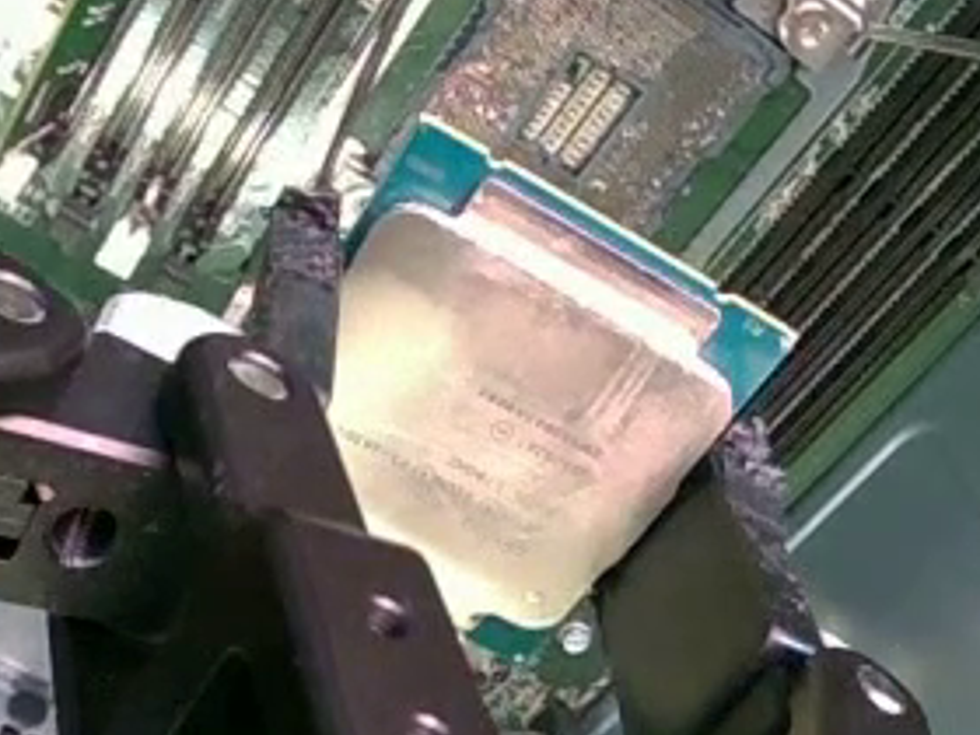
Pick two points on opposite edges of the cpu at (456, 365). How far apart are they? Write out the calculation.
Actual span: about 4.2 cm
Edges: (341, 295), (669, 496)
Apparent span = sqrt((669 - 341)^2 + (496 - 295)^2) = 385 px
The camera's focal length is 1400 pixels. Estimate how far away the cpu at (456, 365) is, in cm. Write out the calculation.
Depth = focal length * actual span / apparent span = 1400 * 4.2 / 385 = 15.3 cm
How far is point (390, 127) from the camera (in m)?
0.250
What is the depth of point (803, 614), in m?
0.133
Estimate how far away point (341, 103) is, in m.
0.248
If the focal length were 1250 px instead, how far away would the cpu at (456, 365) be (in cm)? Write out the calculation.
Depth = focal length * actual span / apparent span = 1250 * 4.2 / 385 = 13.6 cm
